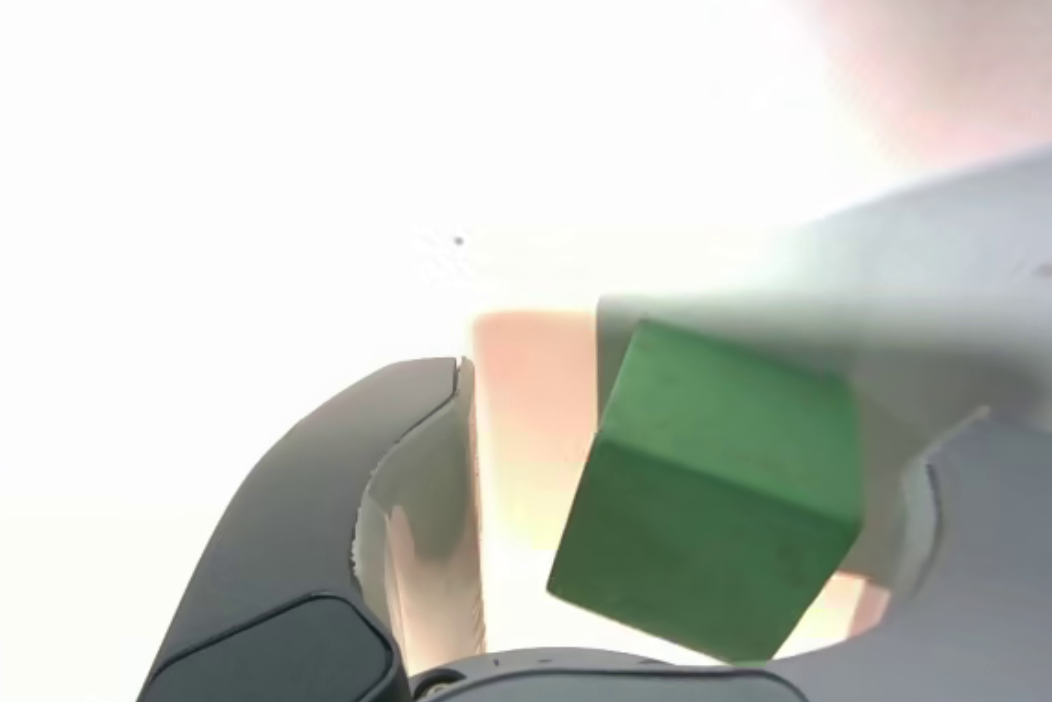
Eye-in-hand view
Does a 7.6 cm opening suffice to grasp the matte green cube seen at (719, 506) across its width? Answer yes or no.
yes
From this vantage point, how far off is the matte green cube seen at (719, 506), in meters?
0.104 m
